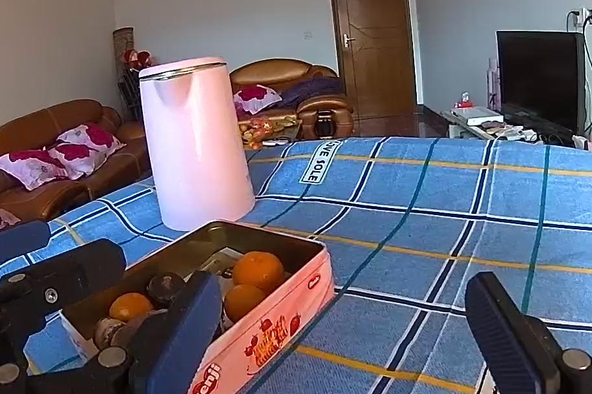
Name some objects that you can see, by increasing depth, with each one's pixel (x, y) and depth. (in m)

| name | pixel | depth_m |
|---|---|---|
| orange fruit | [128, 306] | 0.285 |
| orange fruit | [240, 300] | 0.298 |
| orange fruit | [264, 270] | 0.327 |
| pink kettle | [198, 161] | 0.475 |
| black television | [542, 74] | 1.683 |
| pink floral pillow | [79, 161] | 2.255 |
| pink floral pillow | [93, 136] | 2.632 |
| pink floral pillow | [253, 99] | 3.600 |
| brown leather sofa | [278, 74] | 3.951 |

